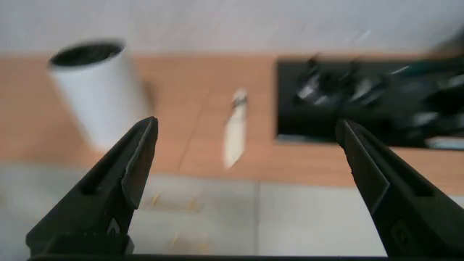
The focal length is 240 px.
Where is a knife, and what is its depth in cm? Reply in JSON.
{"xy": [235, 127], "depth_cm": 51.4}
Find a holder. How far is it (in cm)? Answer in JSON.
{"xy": [96, 90], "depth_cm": 43.6}
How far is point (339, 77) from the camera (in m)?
0.614
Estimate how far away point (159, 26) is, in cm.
86.0
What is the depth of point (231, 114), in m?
0.558
